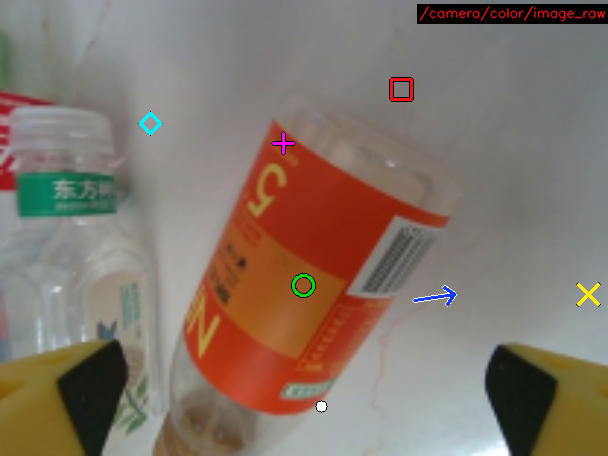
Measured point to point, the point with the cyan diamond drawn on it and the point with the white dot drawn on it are 15.7 cm apart.
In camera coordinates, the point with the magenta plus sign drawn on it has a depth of 9.2 cm.
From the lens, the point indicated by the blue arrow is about 13.5 cm away.
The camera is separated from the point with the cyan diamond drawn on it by 18.6 cm.
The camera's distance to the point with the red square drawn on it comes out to 13.6 cm.
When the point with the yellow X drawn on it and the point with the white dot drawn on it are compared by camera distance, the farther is the point with the white dot drawn on it.
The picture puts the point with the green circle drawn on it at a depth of 9.3 cm.
